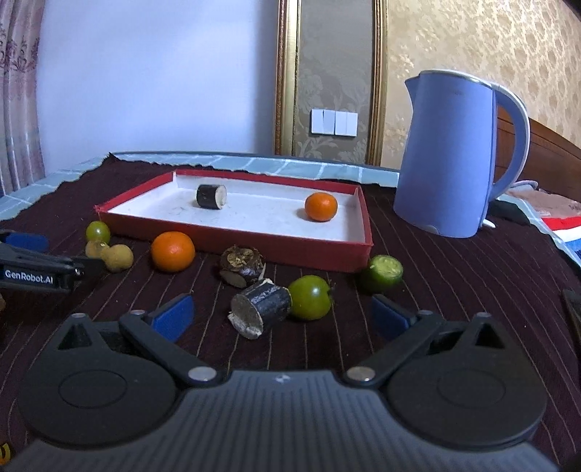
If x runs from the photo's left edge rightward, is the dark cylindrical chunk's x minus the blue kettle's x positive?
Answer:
no
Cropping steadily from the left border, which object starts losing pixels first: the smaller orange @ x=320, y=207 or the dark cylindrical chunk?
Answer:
the dark cylindrical chunk
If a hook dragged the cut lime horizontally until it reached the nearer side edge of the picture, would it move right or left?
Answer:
right
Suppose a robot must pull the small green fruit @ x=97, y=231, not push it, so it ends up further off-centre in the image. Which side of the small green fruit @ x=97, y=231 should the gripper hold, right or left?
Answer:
left
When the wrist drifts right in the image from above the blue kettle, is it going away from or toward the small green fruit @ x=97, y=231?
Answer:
away from
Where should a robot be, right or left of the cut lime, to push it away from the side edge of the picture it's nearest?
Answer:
right
